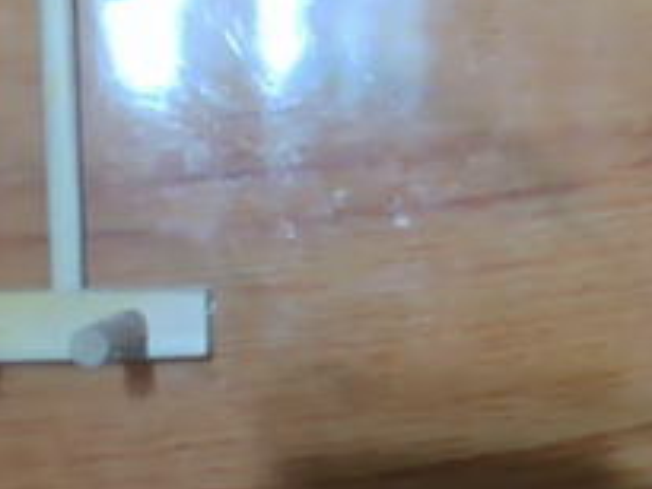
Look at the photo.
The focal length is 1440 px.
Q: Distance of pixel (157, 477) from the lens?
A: 42.0 centimeters
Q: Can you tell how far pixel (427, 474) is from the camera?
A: 42.2 centimeters
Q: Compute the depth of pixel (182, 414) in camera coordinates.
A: 42.0 centimeters
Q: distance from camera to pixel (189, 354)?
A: 40.1 centimeters
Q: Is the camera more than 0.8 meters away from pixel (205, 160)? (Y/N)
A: N
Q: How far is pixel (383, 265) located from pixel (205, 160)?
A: 6.0 centimeters
